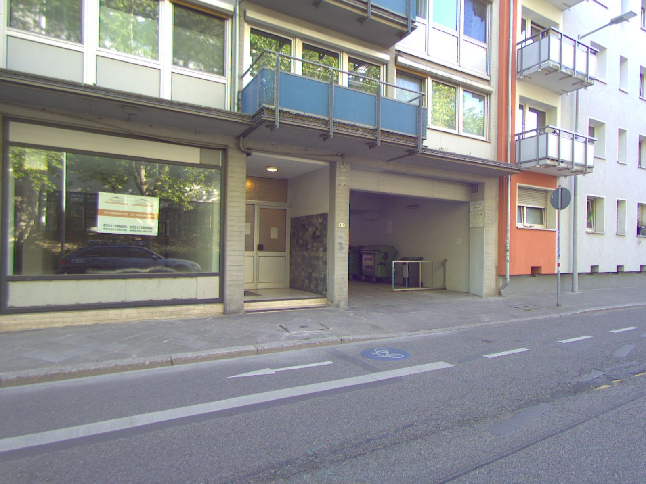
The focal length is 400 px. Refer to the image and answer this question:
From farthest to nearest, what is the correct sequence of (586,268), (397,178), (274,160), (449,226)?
(586,268), (449,226), (397,178), (274,160)

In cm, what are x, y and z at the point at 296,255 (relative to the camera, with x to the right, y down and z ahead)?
(-73, 38, 1125)

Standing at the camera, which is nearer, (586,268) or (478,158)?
(478,158)

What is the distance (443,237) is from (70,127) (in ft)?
35.7

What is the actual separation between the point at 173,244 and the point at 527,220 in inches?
473

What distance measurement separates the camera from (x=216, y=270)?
8247 millimetres

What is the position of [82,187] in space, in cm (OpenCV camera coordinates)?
(-897, -196, 1509)

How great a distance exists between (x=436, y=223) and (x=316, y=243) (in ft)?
18.6

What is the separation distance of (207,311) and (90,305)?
2054 millimetres

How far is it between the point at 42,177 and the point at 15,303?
5.79 meters

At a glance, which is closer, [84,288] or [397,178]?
[84,288]

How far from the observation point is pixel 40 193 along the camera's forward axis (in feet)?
37.2

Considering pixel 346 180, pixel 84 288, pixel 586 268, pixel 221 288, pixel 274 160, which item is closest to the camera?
pixel 84 288

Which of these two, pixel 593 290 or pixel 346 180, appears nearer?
pixel 346 180

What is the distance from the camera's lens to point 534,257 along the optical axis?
42.6ft

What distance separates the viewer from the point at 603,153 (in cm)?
1511

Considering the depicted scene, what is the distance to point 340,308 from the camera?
902 cm

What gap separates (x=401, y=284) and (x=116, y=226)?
30.6ft

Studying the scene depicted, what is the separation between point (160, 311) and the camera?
7.69 metres

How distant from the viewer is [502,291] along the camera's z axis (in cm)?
1232

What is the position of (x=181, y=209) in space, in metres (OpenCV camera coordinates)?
(-4.34, -0.96, 12.33)

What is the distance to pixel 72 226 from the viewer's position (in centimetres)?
1888

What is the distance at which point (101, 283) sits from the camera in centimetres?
724
